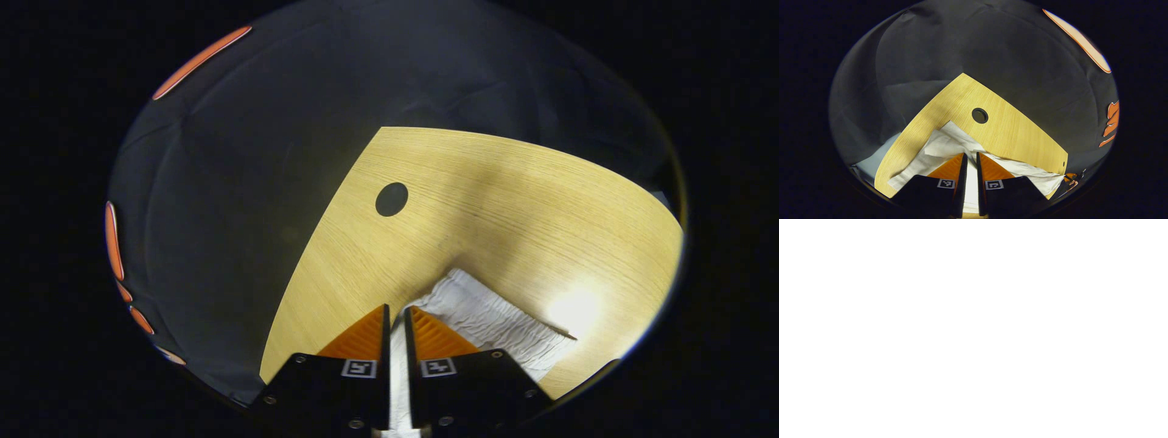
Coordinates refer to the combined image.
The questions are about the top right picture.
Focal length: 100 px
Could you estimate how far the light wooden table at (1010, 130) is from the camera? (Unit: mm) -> Maybe 328 mm.
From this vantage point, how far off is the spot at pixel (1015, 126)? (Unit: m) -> I'd estimate 0.355 m.
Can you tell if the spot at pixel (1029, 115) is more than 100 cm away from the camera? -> Nope.
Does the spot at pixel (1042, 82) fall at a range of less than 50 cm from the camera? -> Yep.
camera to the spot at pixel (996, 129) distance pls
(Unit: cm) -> Depth: 30.6 cm.
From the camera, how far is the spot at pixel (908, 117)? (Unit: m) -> The depth is 0.418 m.
